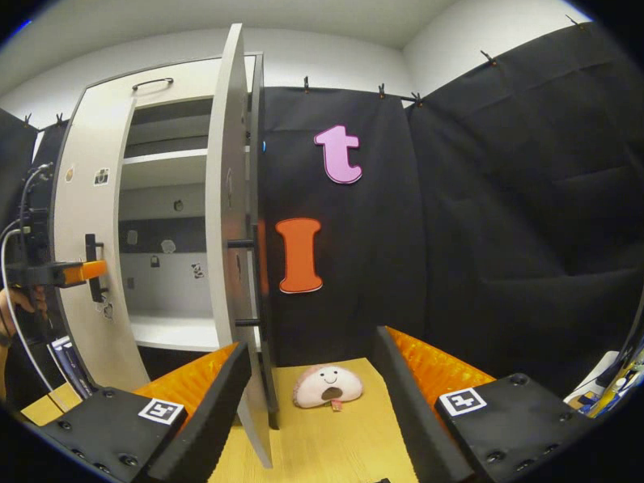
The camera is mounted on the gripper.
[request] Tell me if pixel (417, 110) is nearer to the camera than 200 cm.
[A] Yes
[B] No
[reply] A
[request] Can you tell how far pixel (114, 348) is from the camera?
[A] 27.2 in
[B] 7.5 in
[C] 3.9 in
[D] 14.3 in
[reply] D
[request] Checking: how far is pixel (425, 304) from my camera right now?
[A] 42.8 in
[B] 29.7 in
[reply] A
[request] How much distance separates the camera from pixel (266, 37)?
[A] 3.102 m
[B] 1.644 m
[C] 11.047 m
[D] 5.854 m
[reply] B
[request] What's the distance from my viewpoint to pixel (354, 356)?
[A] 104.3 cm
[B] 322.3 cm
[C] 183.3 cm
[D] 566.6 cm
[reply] A
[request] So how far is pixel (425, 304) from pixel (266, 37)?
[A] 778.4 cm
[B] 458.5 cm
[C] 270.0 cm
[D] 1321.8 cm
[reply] C
